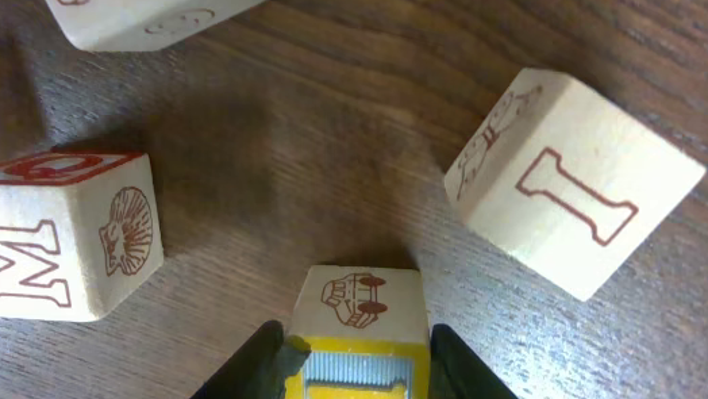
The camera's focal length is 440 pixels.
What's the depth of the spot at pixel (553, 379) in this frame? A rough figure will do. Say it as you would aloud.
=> Thirteen centimetres
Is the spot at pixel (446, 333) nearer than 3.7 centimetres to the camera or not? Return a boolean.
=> False
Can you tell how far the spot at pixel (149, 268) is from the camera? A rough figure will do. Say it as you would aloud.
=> Eleven centimetres
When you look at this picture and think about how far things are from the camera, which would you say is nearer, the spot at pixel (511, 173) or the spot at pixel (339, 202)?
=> The spot at pixel (511, 173)
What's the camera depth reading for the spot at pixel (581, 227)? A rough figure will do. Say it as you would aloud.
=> Eight centimetres
